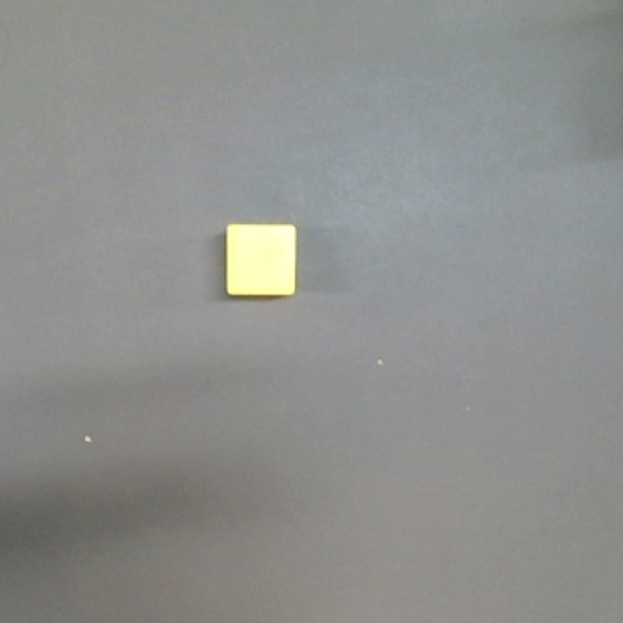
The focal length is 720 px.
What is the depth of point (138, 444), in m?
0.589
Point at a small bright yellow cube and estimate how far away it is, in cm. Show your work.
Position in the image: (260, 249)
Opposite edges: (261, 225), (261, 295)
Span in the image = 295 − 225 = 70 px
Real span ≈ 5.0 cm
Distance from the camera = focal length × real span / span in the image = 720 × 5.0 / 70 = 51.4 cm
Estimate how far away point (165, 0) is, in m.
0.528
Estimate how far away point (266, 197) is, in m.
0.553
